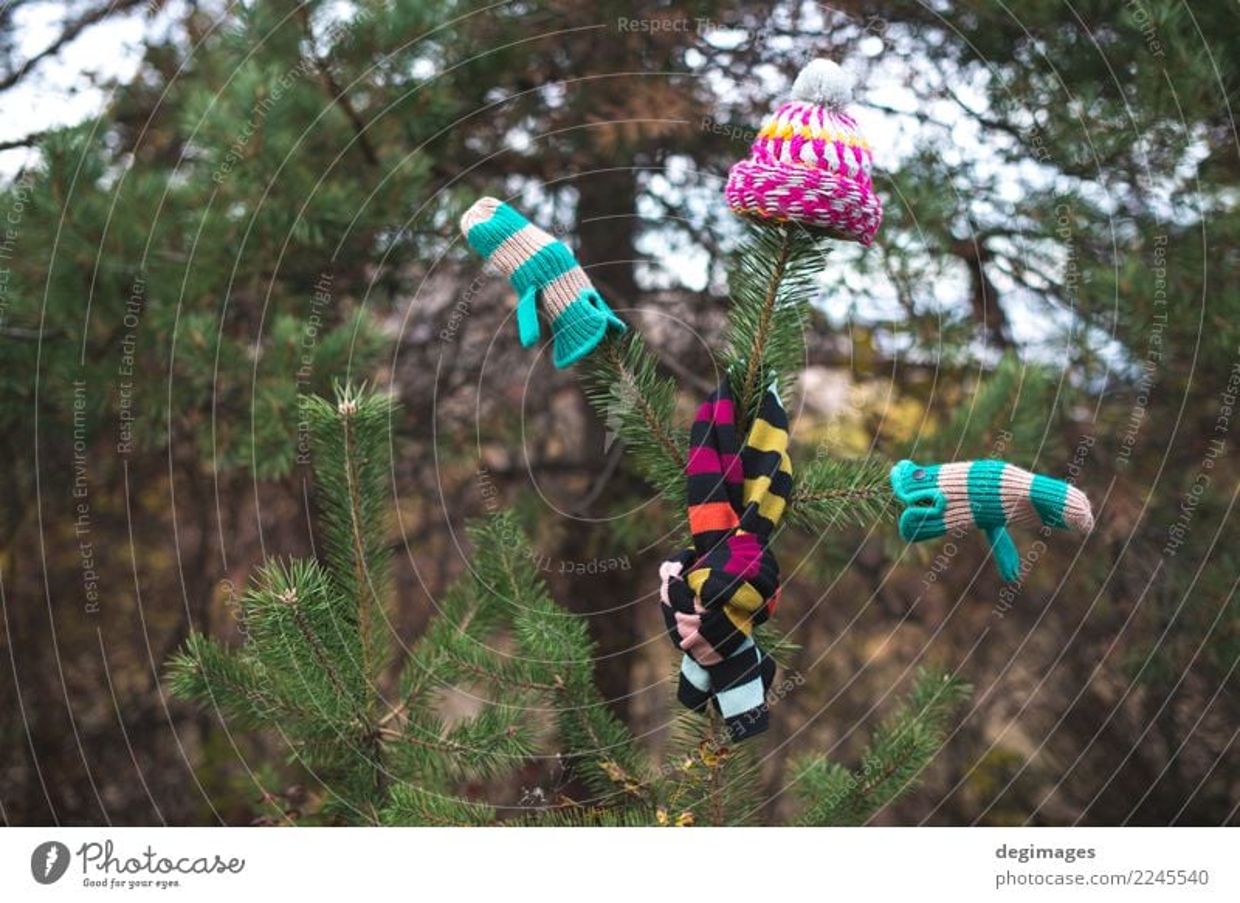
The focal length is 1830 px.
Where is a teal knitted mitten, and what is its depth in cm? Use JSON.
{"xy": [985, 504], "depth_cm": 207.3}
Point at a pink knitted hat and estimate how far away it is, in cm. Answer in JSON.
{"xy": [811, 161], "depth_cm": 200.4}
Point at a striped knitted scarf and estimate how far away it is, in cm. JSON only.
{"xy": [727, 561], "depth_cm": 202.8}
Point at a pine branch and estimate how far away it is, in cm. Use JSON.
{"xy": [769, 307], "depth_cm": 208.5}
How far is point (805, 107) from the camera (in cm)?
203.0
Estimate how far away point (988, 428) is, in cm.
304.2
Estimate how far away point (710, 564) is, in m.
2.032
